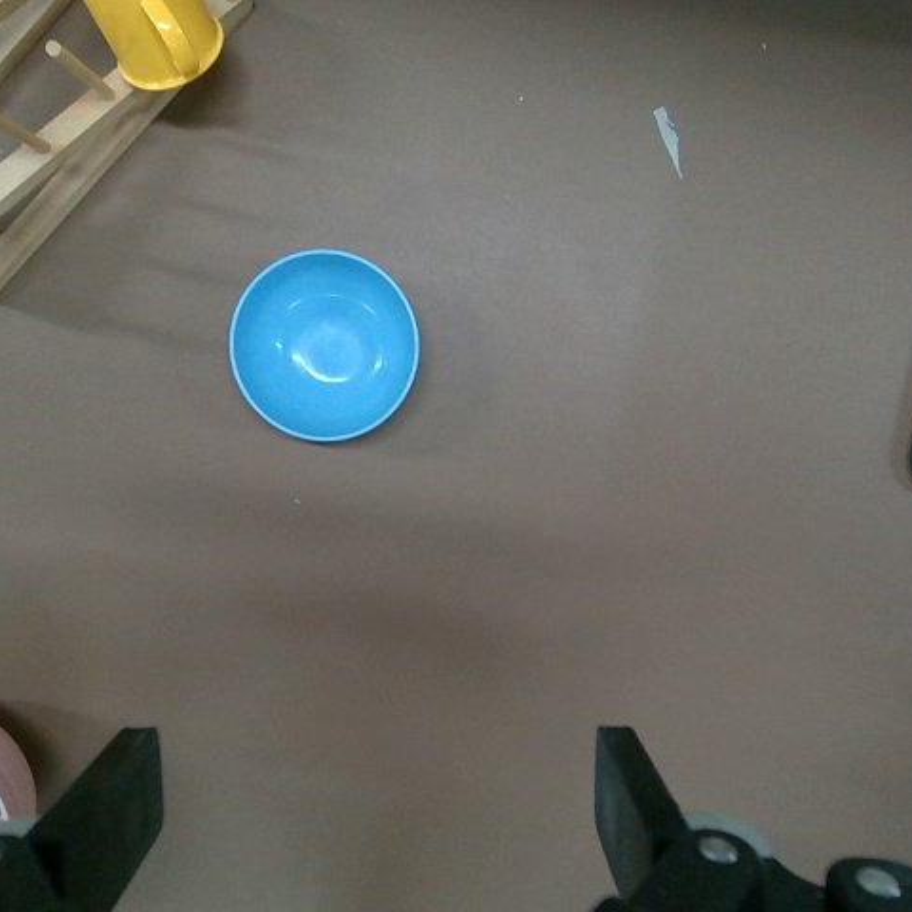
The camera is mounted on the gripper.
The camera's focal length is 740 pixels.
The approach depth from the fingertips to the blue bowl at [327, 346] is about 40.7 cm.
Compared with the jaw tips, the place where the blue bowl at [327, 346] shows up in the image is higher.
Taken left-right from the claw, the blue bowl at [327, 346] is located 6.6 cm left.
